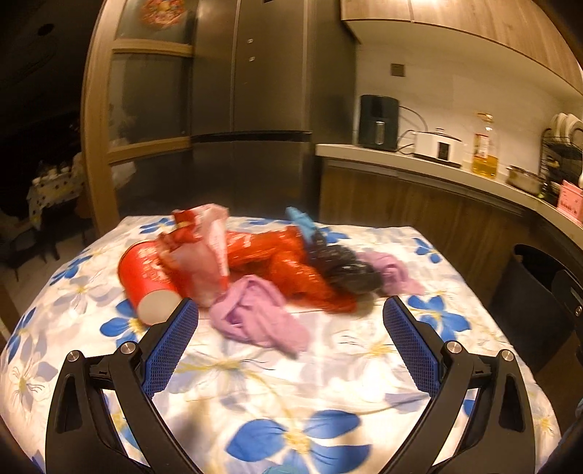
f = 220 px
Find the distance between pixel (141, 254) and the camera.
21.2 cm
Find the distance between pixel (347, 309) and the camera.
23.8 cm
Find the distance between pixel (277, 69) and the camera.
70.0 cm
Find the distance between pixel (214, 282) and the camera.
21.5 cm
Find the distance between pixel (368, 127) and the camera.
99.0 cm
